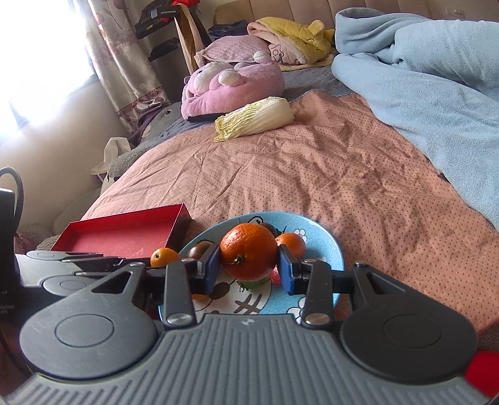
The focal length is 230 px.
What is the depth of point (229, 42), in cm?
117.7
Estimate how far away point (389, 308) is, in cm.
5.5
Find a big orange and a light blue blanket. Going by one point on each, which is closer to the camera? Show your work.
Big orange: at (248, 248), depth: about 12.9 cm
Light blue blanket: at (427, 76), depth: about 29.2 cm
Depths: 12.9 < 29.2
Closer to the camera: big orange
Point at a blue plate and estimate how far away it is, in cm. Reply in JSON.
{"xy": [227, 298], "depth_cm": 24.0}
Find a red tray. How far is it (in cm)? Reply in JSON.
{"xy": [130, 235], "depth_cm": 37.9}
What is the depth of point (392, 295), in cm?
6.1
